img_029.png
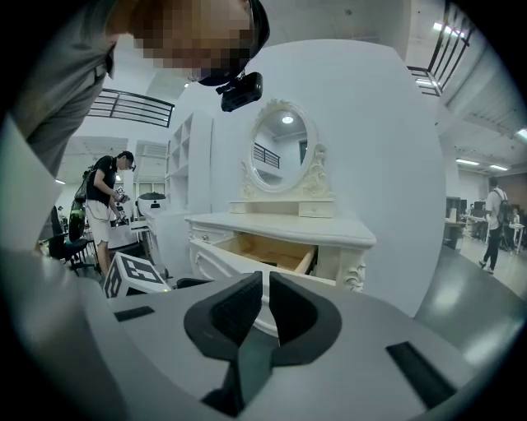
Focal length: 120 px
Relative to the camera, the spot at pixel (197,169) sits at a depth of 117 centimeters.
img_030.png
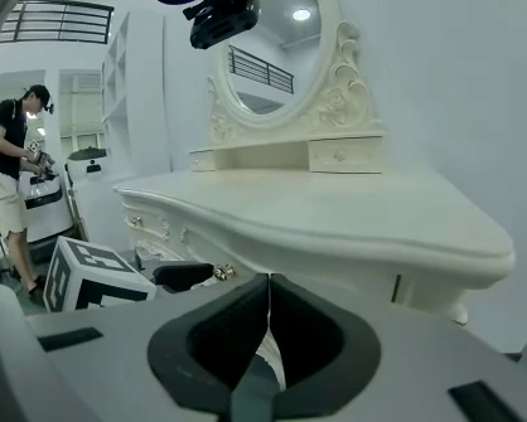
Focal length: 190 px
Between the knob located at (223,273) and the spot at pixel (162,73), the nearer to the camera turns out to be the knob located at (223,273).
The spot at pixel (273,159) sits 57 centimeters from the camera.
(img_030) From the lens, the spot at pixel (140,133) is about 97 centimeters away.
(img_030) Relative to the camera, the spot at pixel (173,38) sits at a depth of 84 centimeters.
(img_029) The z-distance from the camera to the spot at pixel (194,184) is 116 centimeters.
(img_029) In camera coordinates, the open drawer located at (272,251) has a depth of 50 centimeters.
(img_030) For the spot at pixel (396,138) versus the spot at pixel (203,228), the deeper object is the spot at pixel (396,138).
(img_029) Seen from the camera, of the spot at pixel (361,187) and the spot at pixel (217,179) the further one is the spot at pixel (217,179).
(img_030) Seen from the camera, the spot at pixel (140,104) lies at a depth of 93 centimeters.
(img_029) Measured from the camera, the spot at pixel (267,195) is 86 centimeters away.
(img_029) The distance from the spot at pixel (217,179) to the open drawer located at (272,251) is 102 centimeters.
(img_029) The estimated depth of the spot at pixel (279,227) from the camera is 39 centimeters.
